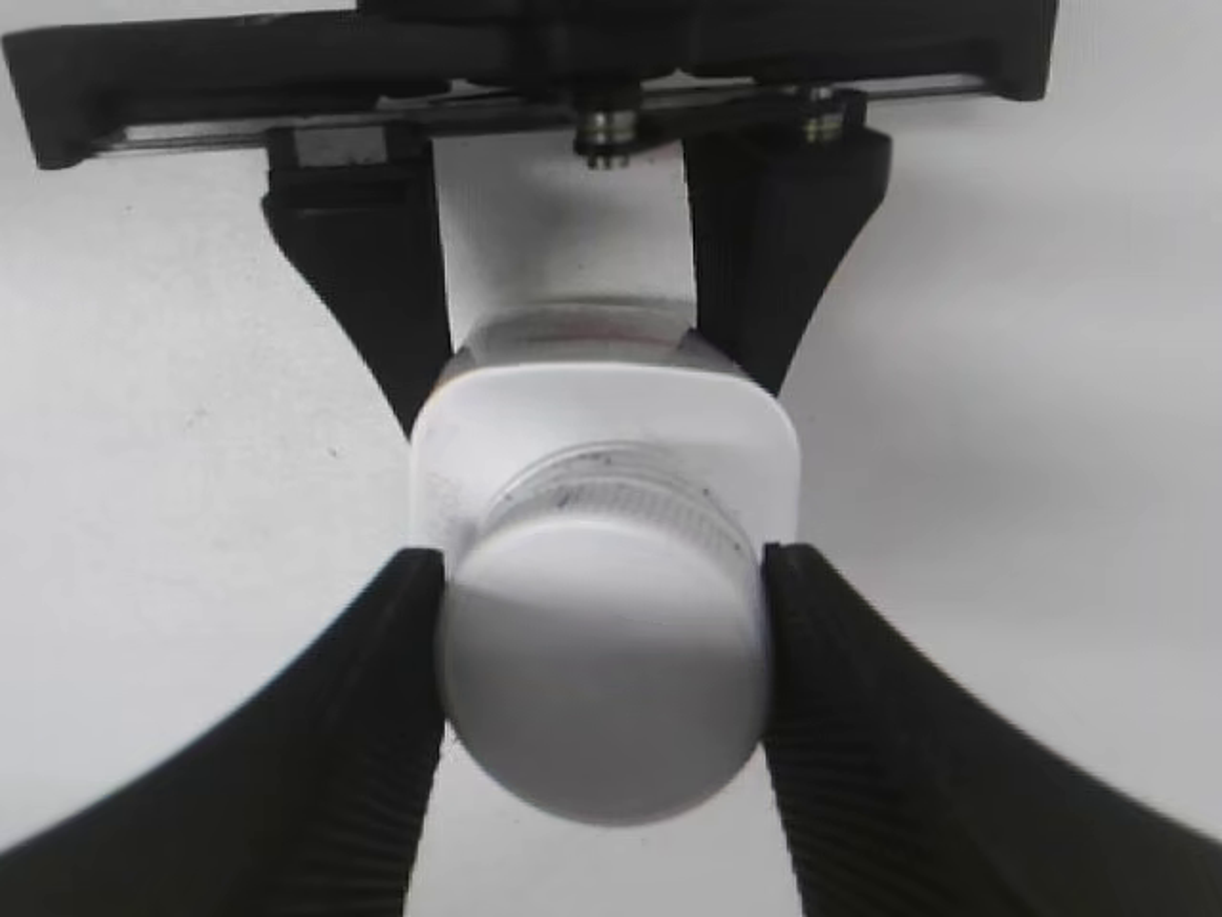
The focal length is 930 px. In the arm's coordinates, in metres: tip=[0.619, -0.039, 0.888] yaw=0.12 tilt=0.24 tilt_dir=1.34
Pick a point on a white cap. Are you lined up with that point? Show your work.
White cap: pixel (602, 679)
Where the gripper would land: (606, 620)
Error right in the picture ≈ -0.003 m
Error up in the picture ≈ 0.005 m (measured in the arm's xy plane; from this camera angle, the point appears below the landing spot)
Picture right, in the arm's axes = (cos(yaw), sin(yaw)) = (cos(0.12), sin(0.12)) = (0.993, 0.120)
Picture up, in the arm's axes = (-sin(yaw), cos(yaw)) = (-0.120, 0.993)
Move = error right * picture right + error up * picture up = -0.003 * (0.993, 0.120) + 0.005 * (-0.120, 0.993) = (-0.004, 0.005) m
Target = tip + move = (0.619, -0.039) + (-0.004, 0.005) = (0.615, -0.034) m
Distance to move = sqrt((-0.004)^2 + 0.005^2) = 0.006 m
Lined up (within 0.02 m)? 0.006 < 0.02, so yes
